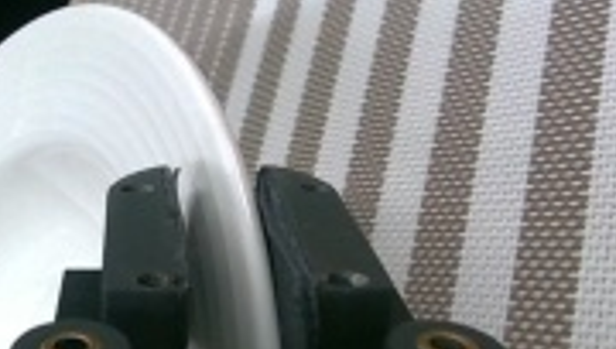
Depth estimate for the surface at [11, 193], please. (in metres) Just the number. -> 0.187
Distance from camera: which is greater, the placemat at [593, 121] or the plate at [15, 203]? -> plate
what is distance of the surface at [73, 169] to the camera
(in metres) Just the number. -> 0.169
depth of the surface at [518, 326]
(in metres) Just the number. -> 0.140
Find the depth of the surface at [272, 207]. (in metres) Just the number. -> 0.093
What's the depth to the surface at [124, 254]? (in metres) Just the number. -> 0.078
